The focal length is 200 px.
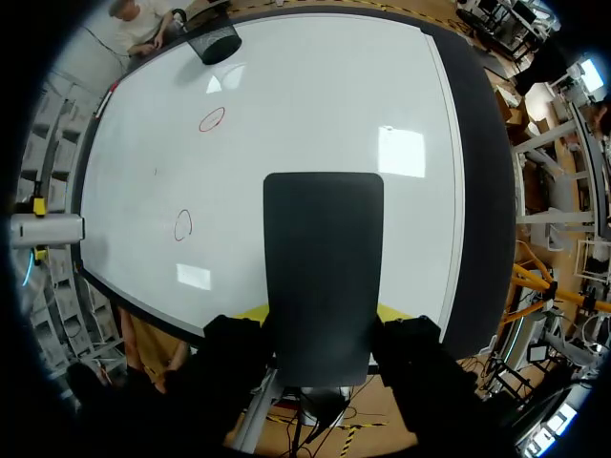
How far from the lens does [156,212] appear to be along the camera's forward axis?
0.773ft

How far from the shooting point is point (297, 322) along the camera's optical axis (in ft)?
0.28

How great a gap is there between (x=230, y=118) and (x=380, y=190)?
247 millimetres

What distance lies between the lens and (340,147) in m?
0.22

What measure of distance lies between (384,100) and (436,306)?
0.914 ft

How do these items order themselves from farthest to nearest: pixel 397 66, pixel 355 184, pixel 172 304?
pixel 172 304
pixel 397 66
pixel 355 184

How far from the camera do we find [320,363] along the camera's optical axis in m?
0.09

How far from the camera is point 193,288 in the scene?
234mm

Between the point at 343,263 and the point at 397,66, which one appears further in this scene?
the point at 397,66

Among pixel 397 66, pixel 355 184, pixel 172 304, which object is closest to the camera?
pixel 355 184

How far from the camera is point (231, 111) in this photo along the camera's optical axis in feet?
0.74

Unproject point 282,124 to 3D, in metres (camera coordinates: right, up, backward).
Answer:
(-0.045, 0.130, -0.222)

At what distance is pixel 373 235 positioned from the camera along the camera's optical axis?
0.08 m

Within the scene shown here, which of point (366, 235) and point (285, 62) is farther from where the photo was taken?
point (285, 62)

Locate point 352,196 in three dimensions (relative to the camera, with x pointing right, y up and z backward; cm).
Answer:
(1.4, 1.4, -7.9)

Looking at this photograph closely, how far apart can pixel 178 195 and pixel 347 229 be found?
264 mm

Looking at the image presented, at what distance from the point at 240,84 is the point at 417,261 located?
346 millimetres

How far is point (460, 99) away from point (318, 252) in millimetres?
335

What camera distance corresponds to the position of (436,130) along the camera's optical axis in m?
0.21

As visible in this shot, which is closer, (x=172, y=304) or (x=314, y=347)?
(x=314, y=347)

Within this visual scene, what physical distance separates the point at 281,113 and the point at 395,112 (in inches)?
5.80

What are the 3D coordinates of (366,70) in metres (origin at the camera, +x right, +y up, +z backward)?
(0.068, 0.228, -0.214)

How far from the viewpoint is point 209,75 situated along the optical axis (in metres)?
0.23
